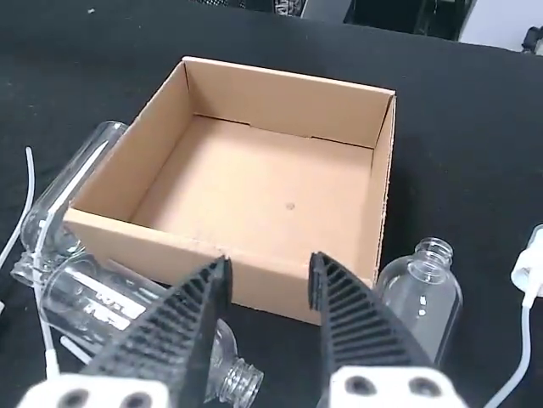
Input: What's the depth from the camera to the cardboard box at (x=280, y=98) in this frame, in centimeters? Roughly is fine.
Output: It's roughly 28 centimeters from the lens.
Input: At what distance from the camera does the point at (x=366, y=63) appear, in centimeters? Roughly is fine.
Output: 36 centimeters from the camera.
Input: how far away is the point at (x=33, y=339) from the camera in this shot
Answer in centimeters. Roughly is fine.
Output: Depth: 21 centimeters.
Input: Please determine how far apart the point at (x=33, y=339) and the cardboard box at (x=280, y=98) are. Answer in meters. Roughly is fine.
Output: I'd say 0.21 meters.
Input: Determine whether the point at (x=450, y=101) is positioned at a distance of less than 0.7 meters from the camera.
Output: yes
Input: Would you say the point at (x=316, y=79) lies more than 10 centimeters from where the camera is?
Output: yes
